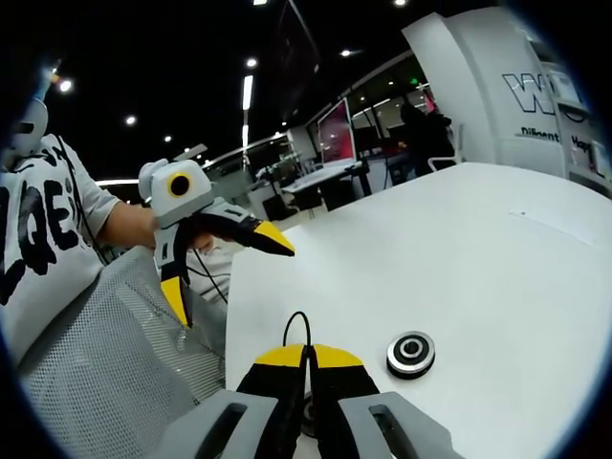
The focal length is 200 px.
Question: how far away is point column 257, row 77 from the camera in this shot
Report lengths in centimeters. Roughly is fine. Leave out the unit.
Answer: 223

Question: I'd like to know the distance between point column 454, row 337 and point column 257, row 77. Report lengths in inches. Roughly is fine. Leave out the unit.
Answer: 136

